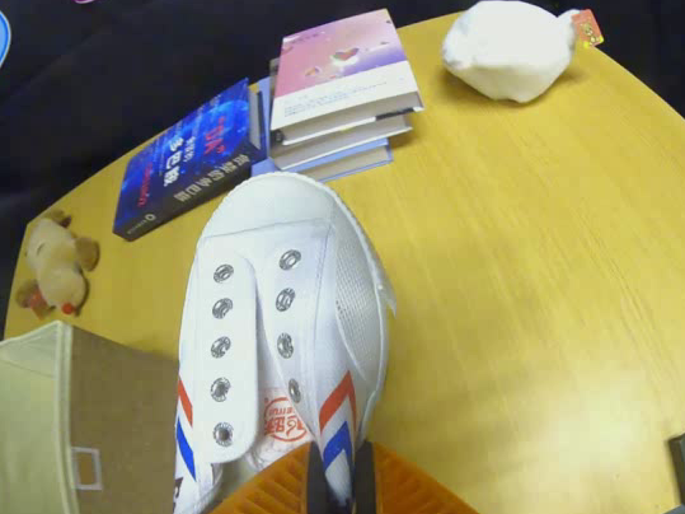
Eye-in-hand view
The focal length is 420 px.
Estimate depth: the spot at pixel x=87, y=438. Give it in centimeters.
The depth is 25.3 cm.
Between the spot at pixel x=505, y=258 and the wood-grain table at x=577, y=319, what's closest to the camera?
The wood-grain table at x=577, y=319 is in front.
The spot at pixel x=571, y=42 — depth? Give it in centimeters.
I'd say 37.0 cm.
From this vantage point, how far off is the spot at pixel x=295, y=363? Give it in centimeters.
Depth: 13.3 cm.
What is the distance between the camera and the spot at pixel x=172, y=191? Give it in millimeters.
Close to 514 mm.
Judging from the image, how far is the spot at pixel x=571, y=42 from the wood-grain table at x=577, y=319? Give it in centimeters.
They're about 36.2 cm apart.
